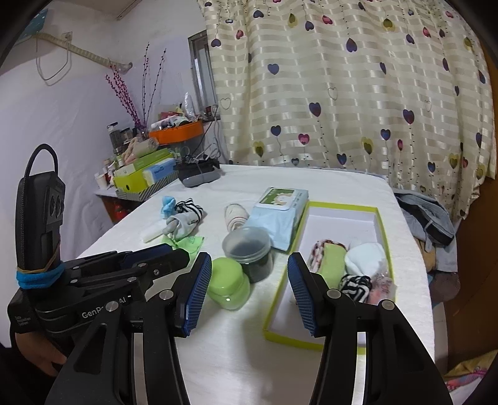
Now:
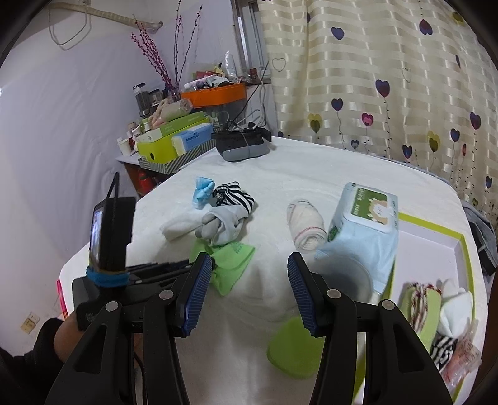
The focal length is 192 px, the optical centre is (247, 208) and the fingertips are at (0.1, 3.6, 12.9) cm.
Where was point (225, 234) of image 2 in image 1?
[181, 230]
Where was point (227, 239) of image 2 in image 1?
[183, 233]
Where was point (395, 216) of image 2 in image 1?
[297, 201]
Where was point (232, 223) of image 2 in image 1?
[186, 222]
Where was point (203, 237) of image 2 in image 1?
[167, 233]
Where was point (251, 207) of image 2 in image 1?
[200, 213]
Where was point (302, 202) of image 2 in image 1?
[233, 204]
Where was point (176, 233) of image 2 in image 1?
[150, 236]
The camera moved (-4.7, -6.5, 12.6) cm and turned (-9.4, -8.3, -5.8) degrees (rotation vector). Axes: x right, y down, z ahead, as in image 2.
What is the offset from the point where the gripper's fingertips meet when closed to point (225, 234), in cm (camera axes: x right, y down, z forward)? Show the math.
Same point in image 1: (181, 230)
Lens distortion: small
Without the rotation = (181, 230) rotated by (9.4, 8.3, 5.8) degrees = (211, 193)
Disparity in y = 193 − 234 = -41 px
Pixels from centre = 193 − 208 = -15 px
Depth = (focal length × move down − pixels from centre × move ahead) / disparity = (192 × (-6.5) − (-15) × 12.6) / (-41) = (-1248 − (-189)) / (-41) = -1059 / (-41) = 25.8 cm
Right of the camera = (x − centre x) × depth / focal length = (225 − 247) × 25.8 / 192 = -3.0 cm
Down from the camera = (y − centre y) × depth / focal length = (234 − 208) × 25.8 / 192 = 3.5 cm
Offset = (right, down, depth) − fingertips = (-3.0, 3.5, 25.8) − (0.1, 3.6, 12.9) = (-3.1, -0.1, 12.9) cm
Between the fingers? no
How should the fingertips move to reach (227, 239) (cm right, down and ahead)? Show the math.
Same point in image 1: (183, 233)
Lens distortion: small
Without the rotation = (183, 233) rotated by (9.4, 8.3, 5.8) degrees = (212, 196)
Disparity in y = 196 − 239 = -43 px
Pixels from centre = 196 − 208 = -12 px
Depth = (focal length × move down − pixels from centre × move ahead) / disparity = (192 × (-6.5) − (-12) × 12.6) / (-43) = (-1248 − (-151.2)) / (-43) = -1096.8 / (-43) = 25.5 cm
Right of the camera = (x − centre x) × depth / focal length = (227 − 247) × 25.5 / 192 = -2.7 cm
Down from the camera = (y − centre y) × depth / focal length = (239 − 208) × 25.5 / 192 = 4.1 cm
Offset = (right, down, depth) − fingertips = (-2.7, 4.1, 25.5) − (0.1, 3.6, 12.9) = (-2.8, 0.5, 12.6) cm
Between the fingers? no
